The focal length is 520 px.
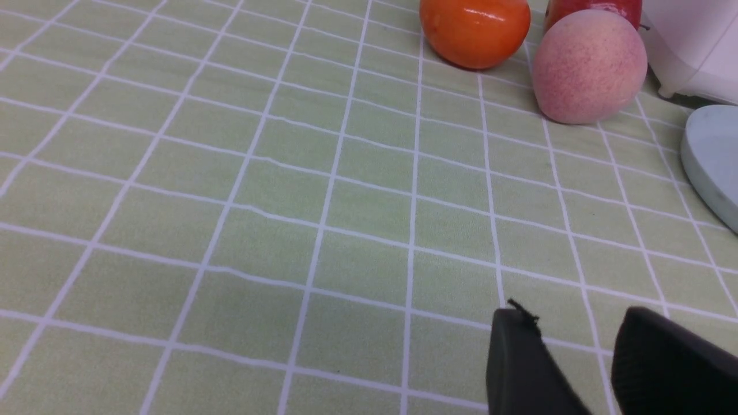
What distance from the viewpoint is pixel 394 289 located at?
9.91 inches

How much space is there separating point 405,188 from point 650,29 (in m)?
0.329

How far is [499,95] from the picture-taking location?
402 millimetres

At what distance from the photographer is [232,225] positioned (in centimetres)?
25.5

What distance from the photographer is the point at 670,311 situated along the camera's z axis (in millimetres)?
285

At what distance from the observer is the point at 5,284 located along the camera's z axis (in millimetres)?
208

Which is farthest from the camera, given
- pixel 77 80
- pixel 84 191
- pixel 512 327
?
pixel 77 80

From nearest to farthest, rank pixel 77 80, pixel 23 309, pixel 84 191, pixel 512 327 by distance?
1. pixel 512 327
2. pixel 23 309
3. pixel 84 191
4. pixel 77 80

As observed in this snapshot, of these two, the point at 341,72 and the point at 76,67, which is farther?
the point at 341,72

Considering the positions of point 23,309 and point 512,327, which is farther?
point 23,309

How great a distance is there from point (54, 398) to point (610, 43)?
1.205 feet

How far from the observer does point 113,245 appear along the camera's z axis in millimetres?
232

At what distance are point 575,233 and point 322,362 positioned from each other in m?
0.178

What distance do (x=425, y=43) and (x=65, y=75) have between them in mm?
263

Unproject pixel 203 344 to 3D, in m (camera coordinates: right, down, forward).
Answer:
(-0.068, 0.053, 0.210)

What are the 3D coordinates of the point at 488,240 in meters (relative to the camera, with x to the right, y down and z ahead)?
(0.064, 0.015, 0.290)

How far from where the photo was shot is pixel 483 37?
15.10 inches

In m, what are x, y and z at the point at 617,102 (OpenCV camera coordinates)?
(0.174, -0.079, 0.371)

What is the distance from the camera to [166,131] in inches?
11.41

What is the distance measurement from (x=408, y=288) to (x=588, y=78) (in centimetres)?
21.1

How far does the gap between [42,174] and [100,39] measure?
0.415 feet

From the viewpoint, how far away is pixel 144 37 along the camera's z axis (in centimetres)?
34.6

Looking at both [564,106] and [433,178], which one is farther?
[564,106]
